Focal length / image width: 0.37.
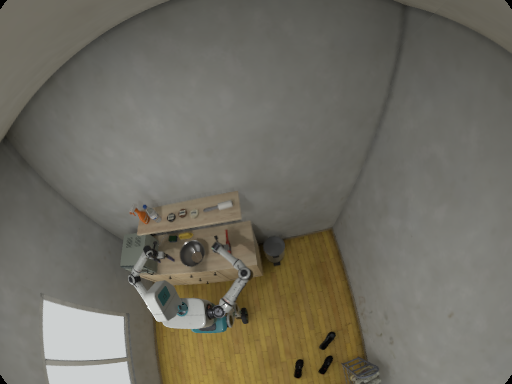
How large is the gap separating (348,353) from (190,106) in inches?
112.90

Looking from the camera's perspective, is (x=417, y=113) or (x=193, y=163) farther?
(x=193, y=163)

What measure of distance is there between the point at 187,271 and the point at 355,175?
1793 millimetres

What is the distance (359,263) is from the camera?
1722 millimetres

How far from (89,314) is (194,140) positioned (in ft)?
6.443

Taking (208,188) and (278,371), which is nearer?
(208,188)

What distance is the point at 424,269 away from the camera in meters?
0.769

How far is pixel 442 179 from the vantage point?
61.7 centimetres

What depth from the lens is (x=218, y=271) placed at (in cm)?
174.5

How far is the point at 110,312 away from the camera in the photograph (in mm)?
1323

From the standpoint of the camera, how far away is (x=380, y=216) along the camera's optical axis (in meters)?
1.275

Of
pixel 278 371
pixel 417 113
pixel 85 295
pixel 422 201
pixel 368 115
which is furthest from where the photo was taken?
pixel 278 371

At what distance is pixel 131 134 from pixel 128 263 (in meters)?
1.267

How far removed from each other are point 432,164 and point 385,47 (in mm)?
663

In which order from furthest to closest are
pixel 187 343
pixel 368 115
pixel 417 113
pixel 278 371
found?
pixel 187 343, pixel 278 371, pixel 368 115, pixel 417 113

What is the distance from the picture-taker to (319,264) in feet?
7.392

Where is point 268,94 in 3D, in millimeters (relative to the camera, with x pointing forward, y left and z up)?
(851, -62, 482)

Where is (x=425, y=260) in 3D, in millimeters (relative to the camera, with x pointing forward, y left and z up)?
(767, -1026, -414)

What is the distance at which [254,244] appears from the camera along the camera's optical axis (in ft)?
6.173

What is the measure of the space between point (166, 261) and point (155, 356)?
1.584 metres

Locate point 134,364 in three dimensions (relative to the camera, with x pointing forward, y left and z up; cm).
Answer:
(120.6, 140.9, -200.1)

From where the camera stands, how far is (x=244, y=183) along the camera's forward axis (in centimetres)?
139.8

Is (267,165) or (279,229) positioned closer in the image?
(267,165)
